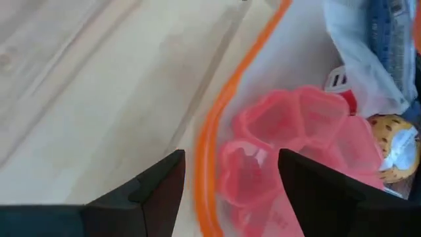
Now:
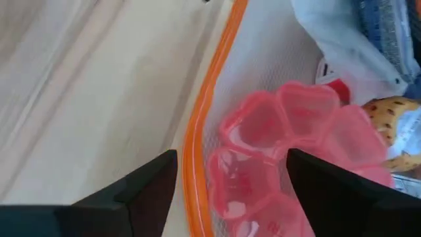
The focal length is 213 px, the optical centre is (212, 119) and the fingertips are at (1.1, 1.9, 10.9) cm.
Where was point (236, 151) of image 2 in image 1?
[251, 143]
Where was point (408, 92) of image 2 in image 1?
[405, 113]
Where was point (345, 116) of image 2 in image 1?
[351, 125]
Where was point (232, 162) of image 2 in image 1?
[246, 153]
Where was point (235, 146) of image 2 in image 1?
[251, 137]
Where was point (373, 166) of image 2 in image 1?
[369, 174]
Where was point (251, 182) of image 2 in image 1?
[261, 174]
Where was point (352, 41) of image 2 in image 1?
[368, 58]
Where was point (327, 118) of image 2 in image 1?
[335, 125]
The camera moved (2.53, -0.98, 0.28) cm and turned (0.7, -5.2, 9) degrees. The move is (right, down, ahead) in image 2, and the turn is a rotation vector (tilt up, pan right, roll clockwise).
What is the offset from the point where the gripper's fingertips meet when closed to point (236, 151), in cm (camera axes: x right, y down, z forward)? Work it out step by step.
In image 1: (251, 143)
Lens distortion: small
Without the rotation = (251, 143) rotated by (-0.7, 5.2, -9) degrees = (275, 138)
Shift in x = 275 - 236 = 39 px
Pixels from centre = 275 - 212 = 63 px
Depth = (focal length · move right - pixels from centre · move ahead) / shift = (213 · 2.53 - 63 · 0.28) / 39 = (538.89 - 17.64) / 39 = 521.25 / 39 = 13.4 cm
Right of the camera = (x - centre x) · depth / focal length = (236 - 212) · 13.4 / 213 = 1.5 cm
Down from the camera = (y - centre y) · depth / focal length = (151 - 119) · 13.4 / 213 = 2.0 cm
From the fingertips = (right, down, depth) - fingertips = (1.5, 2.0, 13.4) - (1.1, 1.9, 10.9) = (0.4, 0.1, 2.5) cm
Between the fingers? no
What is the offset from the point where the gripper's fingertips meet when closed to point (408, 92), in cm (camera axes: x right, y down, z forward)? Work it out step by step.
In image 1: (405, 113)
Lens distortion: small
Without the rotation = (405, 113) rotated by (-0.7, 5.2, -9) degrees = (440, 81)
Shift in x = 440 - 408 = 32 px
Pixels from centre = 440 - 212 = 228 px
Depth = (focal length · move right - pixels from centre · move ahead) / shift = (213 · 2.53 - 228 · 0.28) / 32 = (538.89 - 63.84) / 32 = 475.05 / 32 = 14.8 cm
Right of the camera ≈ 13.8 cm
Down from the camera ≈ -1.9 cm
From the fingertips = (right, down, depth) - fingertips = (13.8, -1.9, 14.8) - (1.1, 1.9, 10.9) = (12.7, -3.8, 3.9) cm
Between the fingers? no
